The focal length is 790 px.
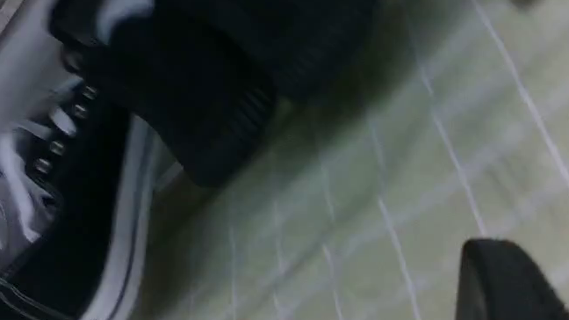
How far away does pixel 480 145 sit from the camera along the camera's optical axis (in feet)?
1.269

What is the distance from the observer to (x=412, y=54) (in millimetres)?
453

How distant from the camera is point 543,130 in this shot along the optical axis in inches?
14.16

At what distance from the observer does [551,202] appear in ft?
1.127

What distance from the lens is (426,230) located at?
0.396 meters

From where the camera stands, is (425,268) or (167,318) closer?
(425,268)

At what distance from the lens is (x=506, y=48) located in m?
0.394

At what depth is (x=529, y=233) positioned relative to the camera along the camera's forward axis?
347mm

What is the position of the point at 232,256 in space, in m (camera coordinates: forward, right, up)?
(0.526, -0.034, -0.063)

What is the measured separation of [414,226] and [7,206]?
303 millimetres

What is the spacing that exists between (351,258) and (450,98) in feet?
0.323

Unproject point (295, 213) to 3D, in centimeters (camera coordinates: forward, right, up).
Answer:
(48.8, 0.6, -3.2)

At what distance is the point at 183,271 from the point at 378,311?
207 mm

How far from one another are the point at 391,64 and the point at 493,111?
9.3 cm

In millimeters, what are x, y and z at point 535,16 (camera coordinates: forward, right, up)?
(386, 119, 69)

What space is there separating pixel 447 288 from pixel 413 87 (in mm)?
120

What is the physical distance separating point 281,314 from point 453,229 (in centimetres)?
12.5

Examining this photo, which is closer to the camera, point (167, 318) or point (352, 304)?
point (352, 304)

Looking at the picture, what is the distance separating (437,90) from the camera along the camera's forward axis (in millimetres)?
424

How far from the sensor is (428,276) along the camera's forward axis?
0.384m

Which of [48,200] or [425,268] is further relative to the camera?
[48,200]
